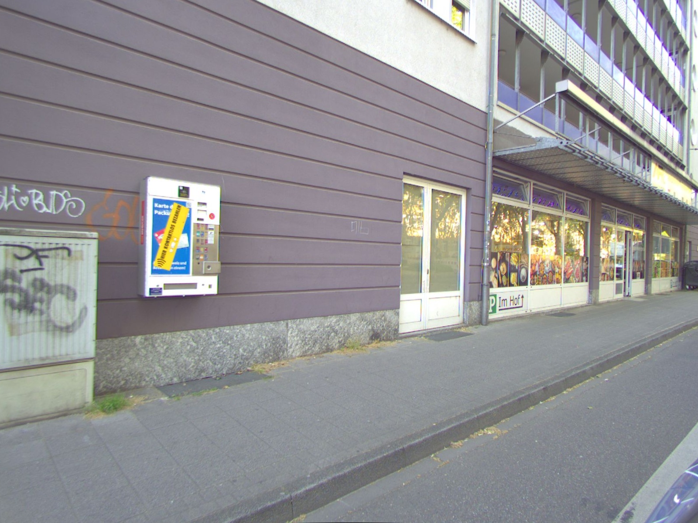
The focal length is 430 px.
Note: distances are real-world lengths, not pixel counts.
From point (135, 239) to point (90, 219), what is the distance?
387 millimetres

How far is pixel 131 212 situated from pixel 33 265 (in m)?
0.95

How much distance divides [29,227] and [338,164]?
11.3ft

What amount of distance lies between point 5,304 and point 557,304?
433 inches

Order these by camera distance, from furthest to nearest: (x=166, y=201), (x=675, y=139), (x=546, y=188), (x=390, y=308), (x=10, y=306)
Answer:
(x=675, y=139) → (x=546, y=188) → (x=390, y=308) → (x=166, y=201) → (x=10, y=306)

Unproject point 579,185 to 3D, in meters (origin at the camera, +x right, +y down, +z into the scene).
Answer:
(6.12, -1.94, 11.45)

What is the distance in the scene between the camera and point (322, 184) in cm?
546

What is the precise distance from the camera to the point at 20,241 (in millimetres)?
3127

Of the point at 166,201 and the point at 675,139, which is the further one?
the point at 675,139

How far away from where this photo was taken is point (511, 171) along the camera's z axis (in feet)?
29.8

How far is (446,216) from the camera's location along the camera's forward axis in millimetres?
7609

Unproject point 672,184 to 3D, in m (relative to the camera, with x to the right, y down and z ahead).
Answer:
(9.92, -2.29, 13.22)

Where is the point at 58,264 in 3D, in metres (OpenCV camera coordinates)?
(-2.20, 0.02, 3.29)

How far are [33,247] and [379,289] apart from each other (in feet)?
13.5

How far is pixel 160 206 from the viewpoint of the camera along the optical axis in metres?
3.86

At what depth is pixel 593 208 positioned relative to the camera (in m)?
12.5

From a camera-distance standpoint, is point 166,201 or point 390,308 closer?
point 166,201

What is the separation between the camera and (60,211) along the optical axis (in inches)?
141

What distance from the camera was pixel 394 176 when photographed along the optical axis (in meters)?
6.39

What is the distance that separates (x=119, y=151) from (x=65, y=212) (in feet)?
2.26

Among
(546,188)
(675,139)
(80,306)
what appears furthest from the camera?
(675,139)

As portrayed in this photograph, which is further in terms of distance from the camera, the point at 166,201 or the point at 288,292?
the point at 288,292

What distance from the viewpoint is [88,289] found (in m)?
3.44
